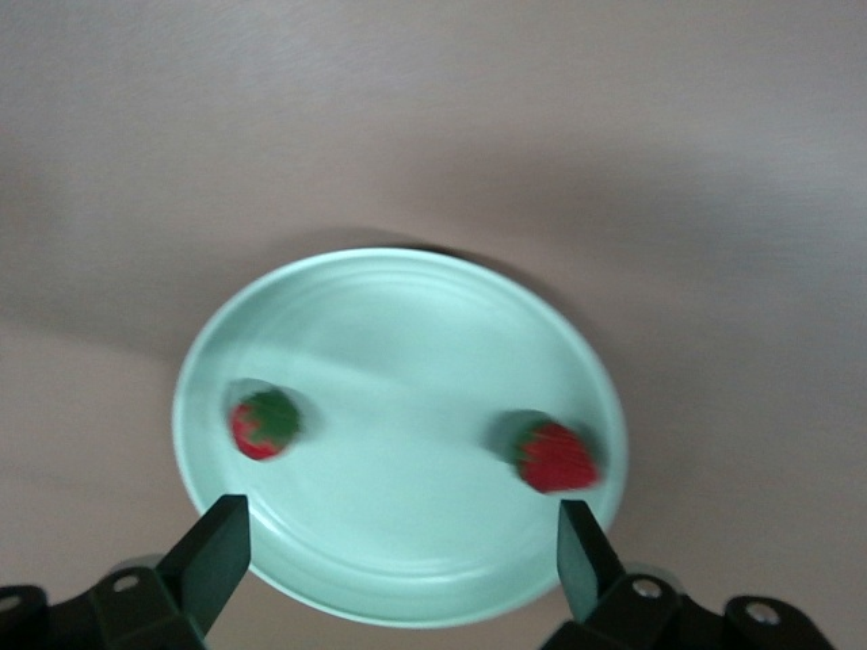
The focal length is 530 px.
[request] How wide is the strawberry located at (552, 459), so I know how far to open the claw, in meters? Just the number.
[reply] 0.031
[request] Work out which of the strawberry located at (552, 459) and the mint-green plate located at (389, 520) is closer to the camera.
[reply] strawberry
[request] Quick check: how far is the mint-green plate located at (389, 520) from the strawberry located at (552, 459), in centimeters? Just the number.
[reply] 9.6
